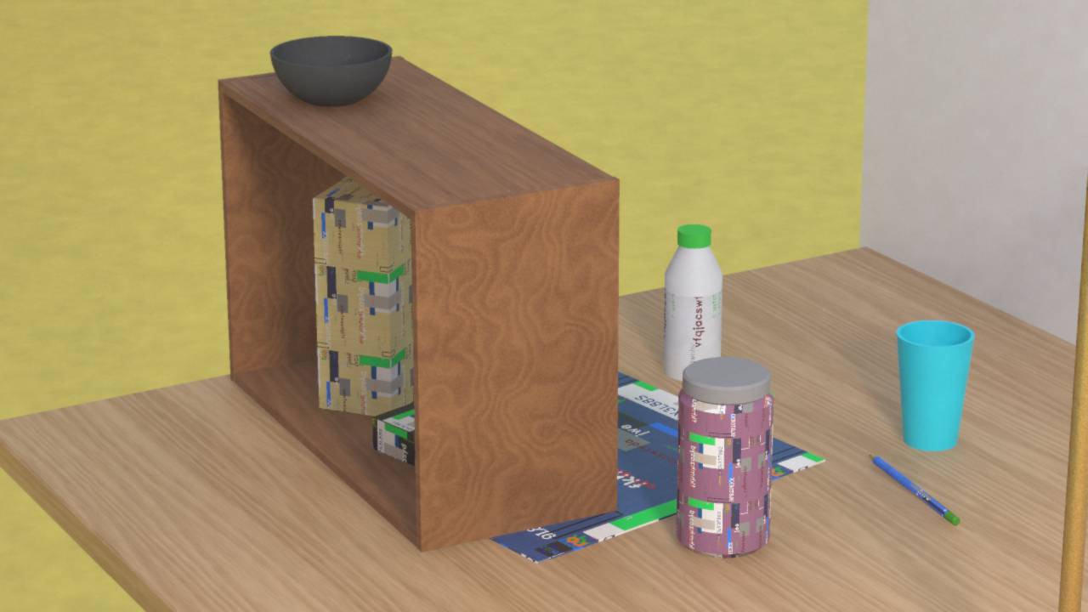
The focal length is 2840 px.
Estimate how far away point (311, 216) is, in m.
2.524
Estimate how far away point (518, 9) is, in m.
6.556
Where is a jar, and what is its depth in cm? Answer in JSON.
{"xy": [724, 457], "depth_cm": 216.1}
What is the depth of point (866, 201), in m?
2.881
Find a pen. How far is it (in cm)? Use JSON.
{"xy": [915, 490], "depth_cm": 230.2}
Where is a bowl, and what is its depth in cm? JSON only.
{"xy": [331, 68], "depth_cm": 233.2}
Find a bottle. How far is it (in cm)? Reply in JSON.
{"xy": [692, 302], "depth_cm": 251.9}
